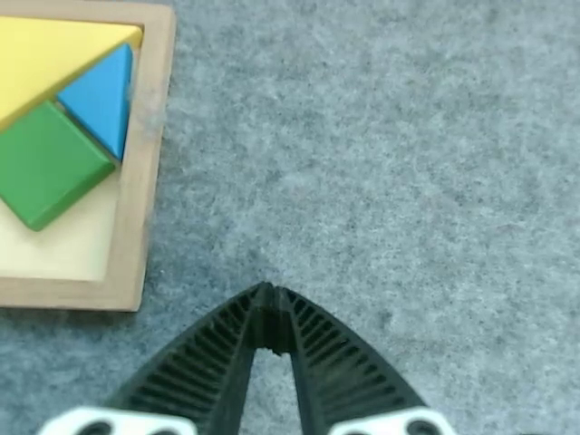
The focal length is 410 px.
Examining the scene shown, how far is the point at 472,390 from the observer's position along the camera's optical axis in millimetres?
141

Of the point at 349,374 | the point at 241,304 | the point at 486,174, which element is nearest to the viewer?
the point at 349,374

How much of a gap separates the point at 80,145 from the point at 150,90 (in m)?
0.033

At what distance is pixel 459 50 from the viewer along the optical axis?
0.575 ft

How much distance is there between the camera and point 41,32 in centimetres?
15.6

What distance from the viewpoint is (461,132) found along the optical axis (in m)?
0.166

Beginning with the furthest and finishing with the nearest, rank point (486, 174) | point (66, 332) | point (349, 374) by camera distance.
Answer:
point (486, 174)
point (66, 332)
point (349, 374)

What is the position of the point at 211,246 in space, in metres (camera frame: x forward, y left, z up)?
(0.148, 0.032, -0.011)

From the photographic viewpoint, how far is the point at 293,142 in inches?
6.31

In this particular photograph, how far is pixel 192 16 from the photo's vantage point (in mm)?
173

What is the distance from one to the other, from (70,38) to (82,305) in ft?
0.333

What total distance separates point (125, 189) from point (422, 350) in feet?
0.388

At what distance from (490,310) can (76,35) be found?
0.610ft

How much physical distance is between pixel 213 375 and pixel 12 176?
0.106m

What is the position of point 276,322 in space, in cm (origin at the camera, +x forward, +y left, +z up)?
(11.4, 0.7, -2.9)

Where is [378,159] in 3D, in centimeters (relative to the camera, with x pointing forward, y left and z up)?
(16.0, -3.0, 2.3)

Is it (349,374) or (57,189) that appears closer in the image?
(349,374)

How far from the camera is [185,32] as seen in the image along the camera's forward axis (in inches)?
6.74

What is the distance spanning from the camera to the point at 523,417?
139mm

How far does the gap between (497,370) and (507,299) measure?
0.082 ft

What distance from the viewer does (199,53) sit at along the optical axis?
0.169m

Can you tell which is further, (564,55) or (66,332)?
(564,55)

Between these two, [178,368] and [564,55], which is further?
[564,55]
